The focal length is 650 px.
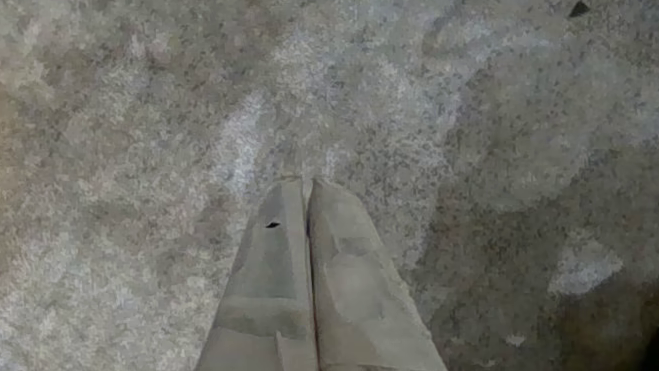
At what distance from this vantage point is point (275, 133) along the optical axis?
496 mm

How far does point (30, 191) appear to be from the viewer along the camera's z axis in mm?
482

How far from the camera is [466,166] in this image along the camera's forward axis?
1.688ft

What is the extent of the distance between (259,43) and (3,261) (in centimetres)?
26.7

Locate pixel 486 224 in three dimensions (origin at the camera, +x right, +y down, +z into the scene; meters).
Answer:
(0.119, 0.031, 0.522)

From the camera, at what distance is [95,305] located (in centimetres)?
50.0

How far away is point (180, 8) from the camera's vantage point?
47.5 cm

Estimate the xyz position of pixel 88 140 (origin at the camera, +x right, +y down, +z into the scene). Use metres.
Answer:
(-0.187, -0.035, 0.481)

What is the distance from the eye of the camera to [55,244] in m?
0.489

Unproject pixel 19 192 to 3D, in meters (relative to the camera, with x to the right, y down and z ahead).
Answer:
(-0.244, 0.005, 0.481)

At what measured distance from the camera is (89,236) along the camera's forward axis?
1.613 ft

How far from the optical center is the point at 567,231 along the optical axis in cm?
53.0

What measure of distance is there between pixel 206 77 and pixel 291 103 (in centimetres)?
6.7

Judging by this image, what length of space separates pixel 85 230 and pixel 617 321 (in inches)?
17.03

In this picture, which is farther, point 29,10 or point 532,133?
point 532,133

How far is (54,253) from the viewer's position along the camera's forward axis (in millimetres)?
490

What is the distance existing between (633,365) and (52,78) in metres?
0.517

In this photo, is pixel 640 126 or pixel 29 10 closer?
pixel 29 10

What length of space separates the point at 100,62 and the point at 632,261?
0.441m

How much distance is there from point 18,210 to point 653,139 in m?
0.492
